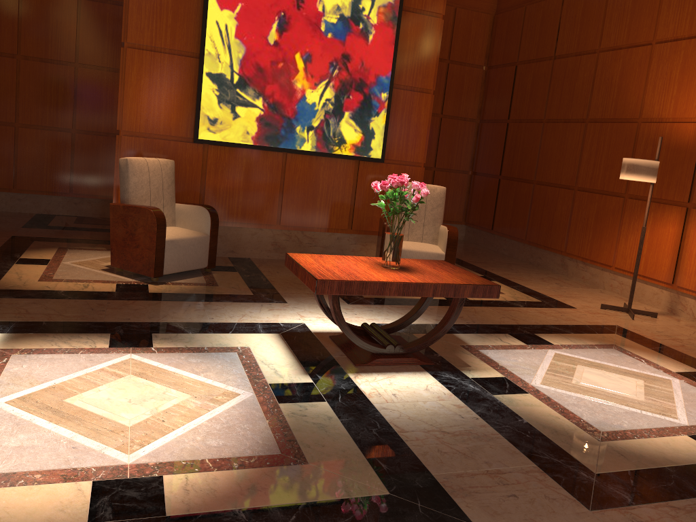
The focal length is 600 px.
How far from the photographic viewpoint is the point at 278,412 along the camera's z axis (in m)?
2.80

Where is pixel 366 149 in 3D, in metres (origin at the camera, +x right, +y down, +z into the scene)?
(0.20, -0.93, 6.39)

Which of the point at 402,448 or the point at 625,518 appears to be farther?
the point at 402,448

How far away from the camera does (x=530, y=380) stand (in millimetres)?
3610

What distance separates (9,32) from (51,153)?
1.45 m

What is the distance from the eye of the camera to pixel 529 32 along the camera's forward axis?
8222 mm

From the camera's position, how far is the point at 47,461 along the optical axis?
86.7 inches

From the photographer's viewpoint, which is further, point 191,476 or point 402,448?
point 402,448

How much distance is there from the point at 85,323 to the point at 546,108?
627 cm

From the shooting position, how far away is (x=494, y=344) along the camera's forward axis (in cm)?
424

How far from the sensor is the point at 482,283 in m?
3.62

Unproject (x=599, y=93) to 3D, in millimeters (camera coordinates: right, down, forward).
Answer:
(2887, -1649, 6923)

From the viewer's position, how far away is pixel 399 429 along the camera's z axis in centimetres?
278

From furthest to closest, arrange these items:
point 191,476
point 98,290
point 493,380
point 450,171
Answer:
point 450,171 → point 98,290 → point 493,380 → point 191,476

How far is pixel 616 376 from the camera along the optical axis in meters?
3.87

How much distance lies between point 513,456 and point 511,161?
6357 millimetres

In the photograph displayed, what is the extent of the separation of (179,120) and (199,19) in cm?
97

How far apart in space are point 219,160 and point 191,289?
167cm

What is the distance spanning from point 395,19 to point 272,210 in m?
2.35

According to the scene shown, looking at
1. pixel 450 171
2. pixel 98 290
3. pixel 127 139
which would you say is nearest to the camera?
pixel 98 290

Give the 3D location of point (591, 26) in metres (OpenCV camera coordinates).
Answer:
(2.87, -2.48, 7.10)

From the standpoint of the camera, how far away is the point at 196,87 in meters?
5.78

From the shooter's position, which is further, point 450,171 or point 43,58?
point 450,171
